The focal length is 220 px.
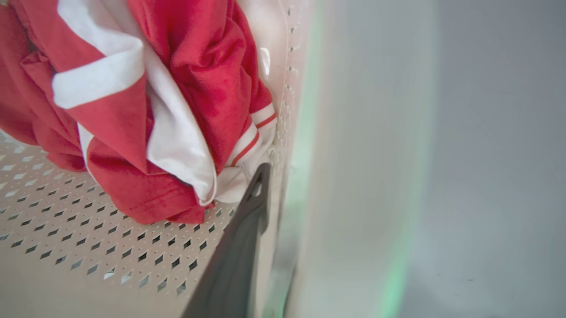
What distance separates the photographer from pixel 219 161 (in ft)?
0.527

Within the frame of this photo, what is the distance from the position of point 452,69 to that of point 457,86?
0.022 m

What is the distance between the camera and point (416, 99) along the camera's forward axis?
25.6 cm

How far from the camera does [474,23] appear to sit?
22.6 centimetres

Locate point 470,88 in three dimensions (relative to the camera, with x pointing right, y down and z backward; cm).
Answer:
(22.3, -7.9, -25.2)

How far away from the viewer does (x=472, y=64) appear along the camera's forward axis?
0.798 feet

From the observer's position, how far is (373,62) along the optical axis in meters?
0.241

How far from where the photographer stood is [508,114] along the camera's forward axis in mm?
258

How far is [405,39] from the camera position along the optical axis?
0.240 m

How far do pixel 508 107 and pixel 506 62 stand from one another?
56mm

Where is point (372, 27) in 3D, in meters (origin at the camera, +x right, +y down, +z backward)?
(0.098, -0.139, -0.234)

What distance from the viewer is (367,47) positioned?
23.8 cm

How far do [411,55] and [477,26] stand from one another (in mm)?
71

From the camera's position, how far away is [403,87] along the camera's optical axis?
0.829 feet

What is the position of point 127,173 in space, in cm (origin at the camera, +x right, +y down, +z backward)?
(-10.3, 1.2, -14.5)
